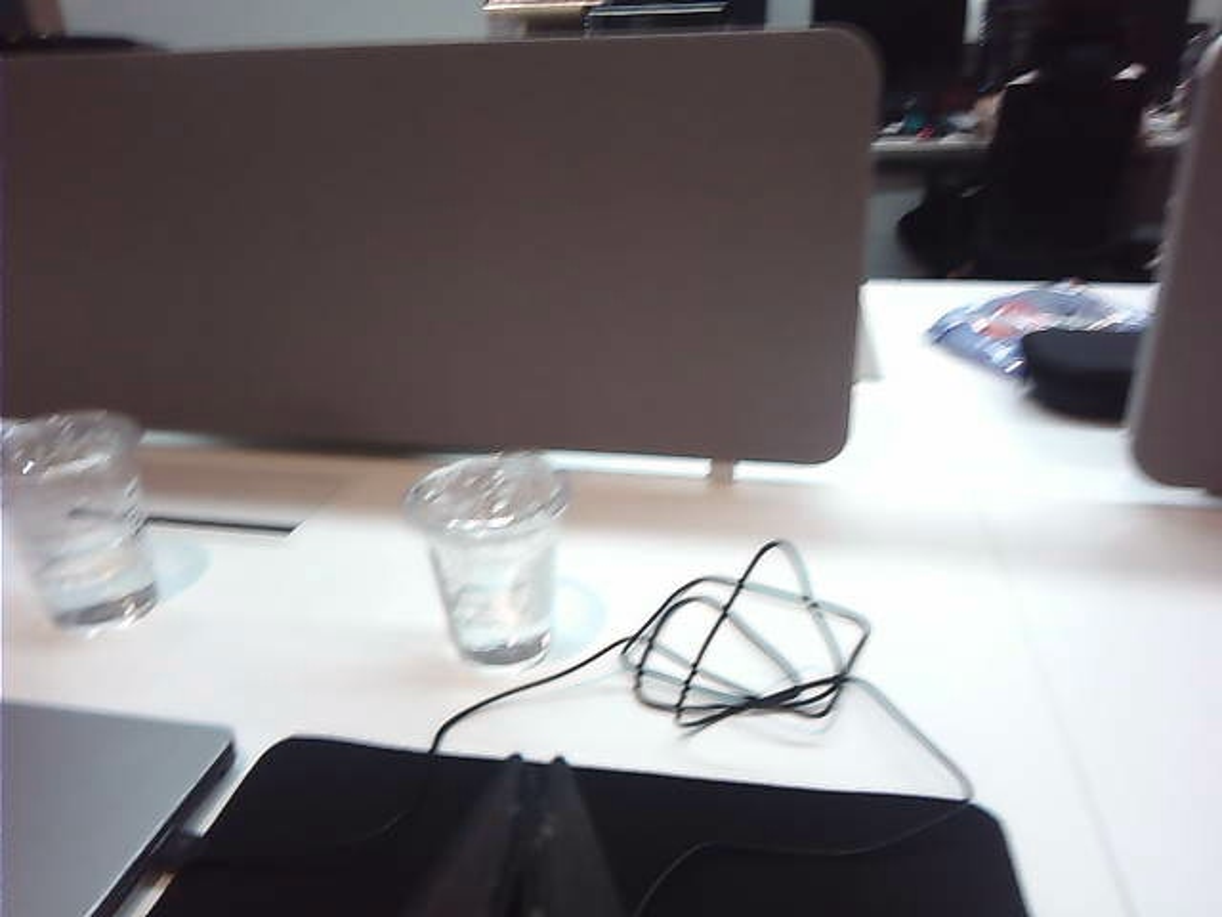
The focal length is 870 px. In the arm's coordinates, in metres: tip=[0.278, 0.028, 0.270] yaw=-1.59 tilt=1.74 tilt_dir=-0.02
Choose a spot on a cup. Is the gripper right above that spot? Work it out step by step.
Cup: pixel (491, 554)
Going straight down, the gripper lands: below the picture
Offset right in the picture: about -0.070 m
Offset up in the picture: about 0.334 m
Picture right, in the arm's axes = (cos(yaw), sin(yaw)) = (cos(-1.59), sin(-1.59)) = (-0.019, -1.000)
Picture up, in the arm's axes = (-sin(yaw), cos(yaw)) = (1.000, -0.019)
Move = offset right * picture right + offset up * picture up = -0.070 * (-0.019, -1.000) + 0.334 * (1.000, -0.019) = (0.335, 0.064) m
New position = tip + move = (0.278, 0.028) + (0.335, 0.064) = (0.613, 0.092) m
Distance to move = sqrt(0.335^2 + 0.064^2) = 0.341 m
Lined up (within 0.02 m)? 0.341 >= 0.02, so no
